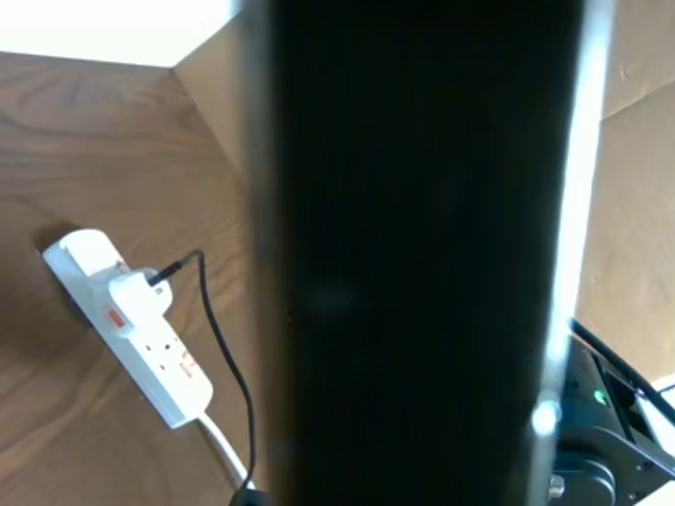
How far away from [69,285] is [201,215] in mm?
275

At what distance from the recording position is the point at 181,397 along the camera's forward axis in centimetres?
53.8

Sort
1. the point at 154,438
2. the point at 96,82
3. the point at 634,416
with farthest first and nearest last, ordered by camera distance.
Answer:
the point at 96,82, the point at 154,438, the point at 634,416

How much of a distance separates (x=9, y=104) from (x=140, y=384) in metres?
0.305

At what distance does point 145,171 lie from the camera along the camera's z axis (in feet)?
2.346

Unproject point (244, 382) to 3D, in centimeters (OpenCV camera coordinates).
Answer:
(-10.9, 15.4, 66.8)

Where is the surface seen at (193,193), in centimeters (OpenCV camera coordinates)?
(-19.5, -8.1, 78.2)

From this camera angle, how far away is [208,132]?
2.984 ft

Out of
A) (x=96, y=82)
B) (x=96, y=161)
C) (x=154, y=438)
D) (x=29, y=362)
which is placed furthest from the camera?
(x=96, y=82)

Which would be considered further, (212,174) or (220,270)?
(212,174)

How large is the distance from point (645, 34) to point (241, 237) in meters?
0.621

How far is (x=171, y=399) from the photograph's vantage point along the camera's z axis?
1.750ft

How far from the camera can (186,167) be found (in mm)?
802

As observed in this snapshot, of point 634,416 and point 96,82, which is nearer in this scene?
point 634,416

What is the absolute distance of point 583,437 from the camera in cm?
20.0

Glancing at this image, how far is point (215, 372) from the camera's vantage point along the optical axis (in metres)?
0.637

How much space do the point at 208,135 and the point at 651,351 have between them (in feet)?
2.534

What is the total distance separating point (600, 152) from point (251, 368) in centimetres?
56.0

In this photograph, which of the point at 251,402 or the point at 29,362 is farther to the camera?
the point at 251,402

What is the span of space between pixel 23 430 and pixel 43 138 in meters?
0.306

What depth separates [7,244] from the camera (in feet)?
1.628

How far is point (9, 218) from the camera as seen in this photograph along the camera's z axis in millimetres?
509

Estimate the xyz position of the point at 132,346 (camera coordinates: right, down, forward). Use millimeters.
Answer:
(-187, 87, 526)
